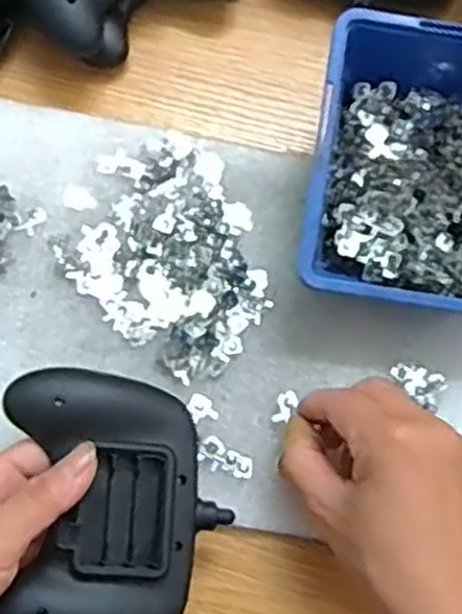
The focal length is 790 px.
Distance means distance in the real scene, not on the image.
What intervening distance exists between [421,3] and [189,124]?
16.2 centimetres

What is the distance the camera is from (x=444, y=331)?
0.43 metres

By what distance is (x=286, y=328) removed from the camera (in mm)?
425

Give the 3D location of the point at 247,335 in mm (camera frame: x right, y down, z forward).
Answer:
(8, 16, 420)

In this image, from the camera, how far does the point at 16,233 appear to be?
0.42 metres

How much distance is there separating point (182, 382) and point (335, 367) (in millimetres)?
81

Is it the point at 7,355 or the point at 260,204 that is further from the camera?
the point at 260,204

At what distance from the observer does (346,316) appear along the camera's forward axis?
0.43m

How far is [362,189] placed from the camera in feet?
1.38

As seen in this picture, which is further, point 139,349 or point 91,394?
point 139,349

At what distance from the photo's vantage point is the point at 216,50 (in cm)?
48.6

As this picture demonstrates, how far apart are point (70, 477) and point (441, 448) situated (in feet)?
0.50

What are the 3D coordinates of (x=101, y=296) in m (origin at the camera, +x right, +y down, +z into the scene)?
(-0.068, -0.006, 0.417)

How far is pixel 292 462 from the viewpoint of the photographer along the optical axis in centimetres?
36.3

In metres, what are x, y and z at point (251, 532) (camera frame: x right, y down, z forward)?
(0.011, 0.116, 0.401)

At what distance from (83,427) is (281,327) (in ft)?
0.42

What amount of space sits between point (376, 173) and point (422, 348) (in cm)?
9.4

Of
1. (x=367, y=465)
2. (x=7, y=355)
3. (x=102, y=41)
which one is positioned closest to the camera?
(x=367, y=465)

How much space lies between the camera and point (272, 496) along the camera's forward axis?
392 millimetres

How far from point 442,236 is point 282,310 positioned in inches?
3.53

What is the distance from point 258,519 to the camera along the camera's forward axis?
391 mm

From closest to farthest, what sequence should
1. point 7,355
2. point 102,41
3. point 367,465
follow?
point 367,465, point 7,355, point 102,41

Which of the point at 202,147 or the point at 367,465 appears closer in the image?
the point at 367,465
